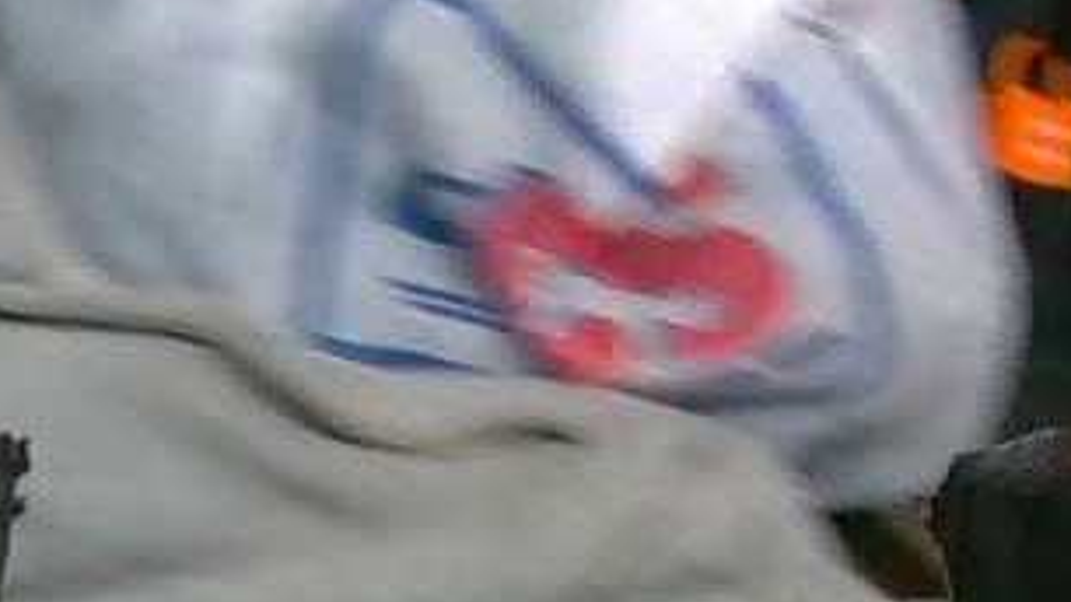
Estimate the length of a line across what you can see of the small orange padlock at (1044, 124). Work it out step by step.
Physical span ≈ 8.5 cm
Edges: (1044, 43), (1044, 187)
Span in pixels = 187 - 43 = 144 px
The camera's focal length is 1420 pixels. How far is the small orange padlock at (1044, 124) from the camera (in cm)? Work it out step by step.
Depth = focal length × physical span / span in pixels = 1420 × 8.5 / 144 = 83.8 cm
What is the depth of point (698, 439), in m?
0.33
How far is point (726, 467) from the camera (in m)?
0.33
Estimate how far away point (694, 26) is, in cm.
35.6
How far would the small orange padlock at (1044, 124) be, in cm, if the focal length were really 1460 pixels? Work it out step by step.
Depth = focal length × physical span / span in pixels = 1460 × 8.5 / 144 = 86.2 cm
